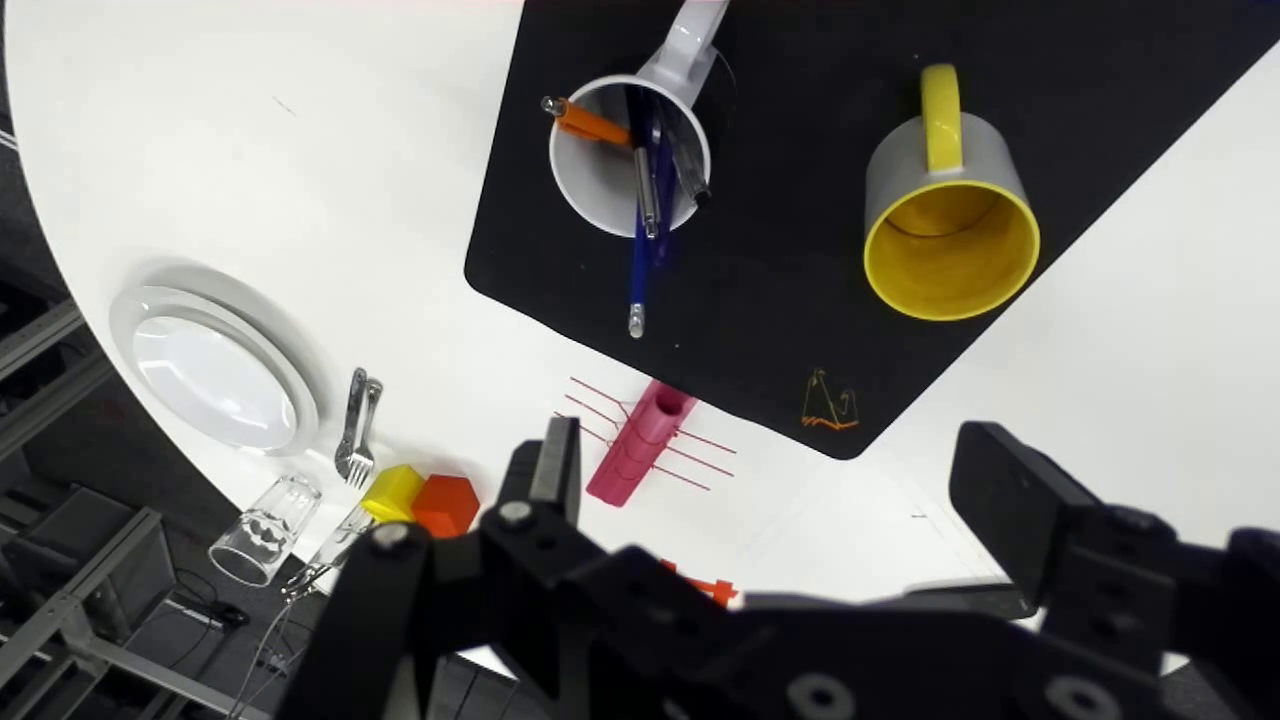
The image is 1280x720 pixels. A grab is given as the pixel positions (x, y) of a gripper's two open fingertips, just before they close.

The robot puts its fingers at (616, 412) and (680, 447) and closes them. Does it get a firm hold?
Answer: Yes

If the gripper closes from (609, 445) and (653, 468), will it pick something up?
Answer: Yes

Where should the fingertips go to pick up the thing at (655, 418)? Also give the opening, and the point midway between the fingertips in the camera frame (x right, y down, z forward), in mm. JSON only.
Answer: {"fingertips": [[612, 436], [661, 461]], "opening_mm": 52, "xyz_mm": [-3, 81, 679]}

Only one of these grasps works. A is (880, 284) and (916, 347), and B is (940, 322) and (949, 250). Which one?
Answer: B

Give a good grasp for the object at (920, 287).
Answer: [[857, 242], [1048, 216]]

